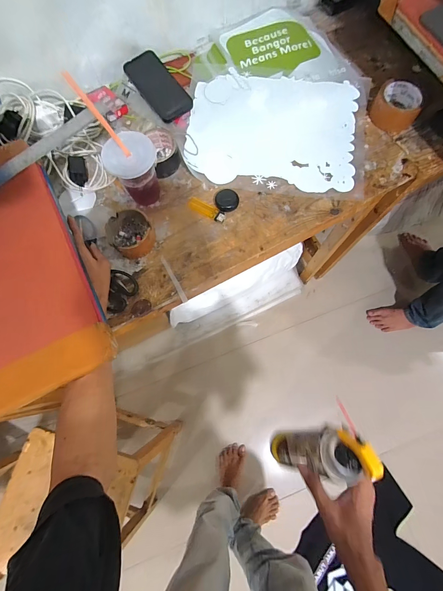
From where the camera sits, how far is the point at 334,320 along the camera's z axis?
116.8 cm

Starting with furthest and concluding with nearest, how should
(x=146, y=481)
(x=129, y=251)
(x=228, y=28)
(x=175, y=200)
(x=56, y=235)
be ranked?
1. (x=146, y=481)
2. (x=228, y=28)
3. (x=175, y=200)
4. (x=129, y=251)
5. (x=56, y=235)

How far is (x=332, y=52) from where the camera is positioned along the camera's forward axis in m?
0.630

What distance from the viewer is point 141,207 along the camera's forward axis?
573mm

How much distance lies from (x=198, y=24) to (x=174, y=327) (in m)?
0.919

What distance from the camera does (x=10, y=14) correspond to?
0.484 meters

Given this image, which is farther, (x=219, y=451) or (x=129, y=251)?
(x=219, y=451)

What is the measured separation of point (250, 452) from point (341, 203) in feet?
3.217

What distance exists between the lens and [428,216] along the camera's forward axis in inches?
48.94

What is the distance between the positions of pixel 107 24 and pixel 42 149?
348 millimetres

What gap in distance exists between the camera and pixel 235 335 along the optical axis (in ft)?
3.923

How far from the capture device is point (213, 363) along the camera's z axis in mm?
1188

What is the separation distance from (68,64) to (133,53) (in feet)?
0.465

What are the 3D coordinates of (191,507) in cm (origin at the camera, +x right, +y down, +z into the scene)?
(-11.3, 79.8, 103.0)

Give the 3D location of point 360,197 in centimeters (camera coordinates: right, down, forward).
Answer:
(28.1, -19.8, 55.0)

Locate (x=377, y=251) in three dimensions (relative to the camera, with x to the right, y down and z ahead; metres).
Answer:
(0.728, -0.205, 1.272)

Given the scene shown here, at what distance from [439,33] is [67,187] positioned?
29.20 inches

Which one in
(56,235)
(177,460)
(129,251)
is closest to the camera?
(56,235)

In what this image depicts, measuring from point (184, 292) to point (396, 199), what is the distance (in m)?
0.569

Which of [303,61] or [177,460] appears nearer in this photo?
[303,61]

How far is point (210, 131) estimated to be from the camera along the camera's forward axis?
59.0 cm

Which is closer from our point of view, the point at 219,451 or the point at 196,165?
the point at 196,165

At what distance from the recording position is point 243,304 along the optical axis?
1.173 meters
